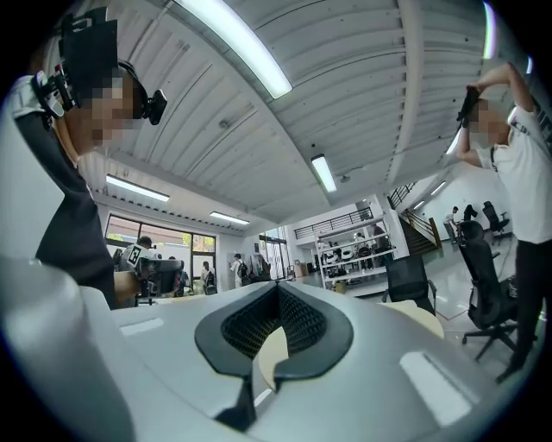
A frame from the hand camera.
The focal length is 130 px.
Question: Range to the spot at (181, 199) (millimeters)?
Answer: It's about 2699 mm away.

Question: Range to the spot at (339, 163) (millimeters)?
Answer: It's about 2361 mm away.

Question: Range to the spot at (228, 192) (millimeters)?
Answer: It's about 2803 mm away.

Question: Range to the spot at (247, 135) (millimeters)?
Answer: It's about 1583 mm away.

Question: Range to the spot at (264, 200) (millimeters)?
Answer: It's about 3401 mm away.

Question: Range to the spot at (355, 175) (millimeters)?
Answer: It's about 2804 mm away.

